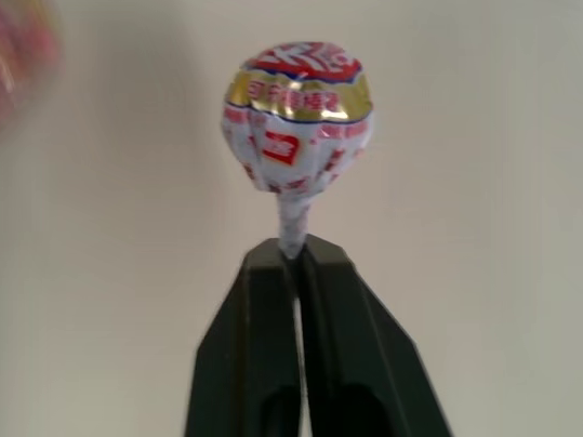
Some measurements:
Query: Give the depth of the spot at <264, 132> relative to the camera.
Result: roughly 0.079 m
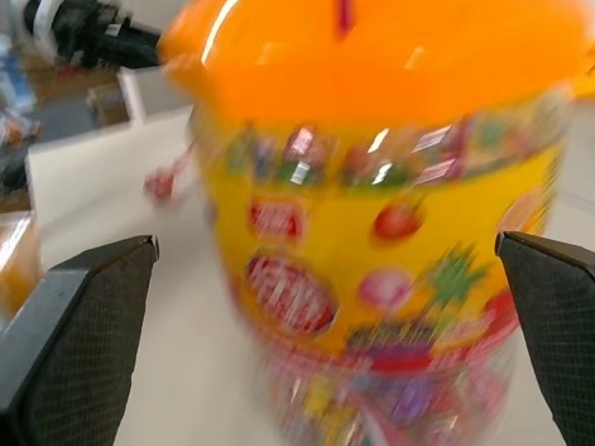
Query: Give the depth of the spot at <356, 392> relative to the camera.
Result: roughly 0.178 m
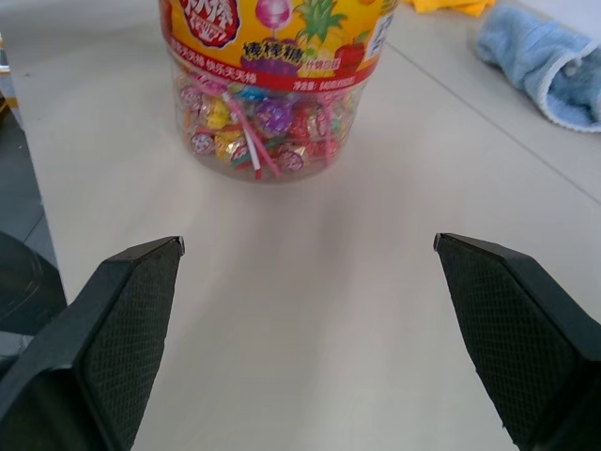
Query: Give the depth of the spot at <523, 275> relative to the camera.
Result: roughly 0.069 m
